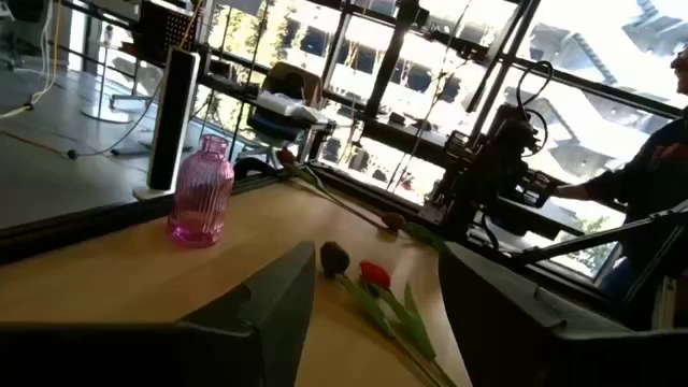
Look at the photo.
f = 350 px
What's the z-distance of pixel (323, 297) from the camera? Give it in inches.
16.0in or so.
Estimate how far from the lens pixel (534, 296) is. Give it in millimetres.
70mm, roughly.
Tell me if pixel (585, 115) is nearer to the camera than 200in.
yes
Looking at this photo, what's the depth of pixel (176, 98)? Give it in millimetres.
Roughly 2045mm from the viewpoint.
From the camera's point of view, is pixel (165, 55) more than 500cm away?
no
